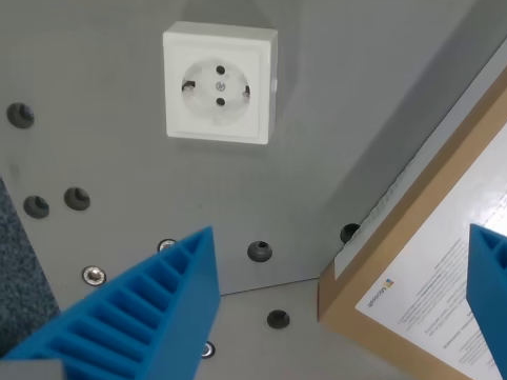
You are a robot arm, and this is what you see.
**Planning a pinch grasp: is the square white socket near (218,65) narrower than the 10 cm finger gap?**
yep

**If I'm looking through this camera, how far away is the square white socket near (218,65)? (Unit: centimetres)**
38.5

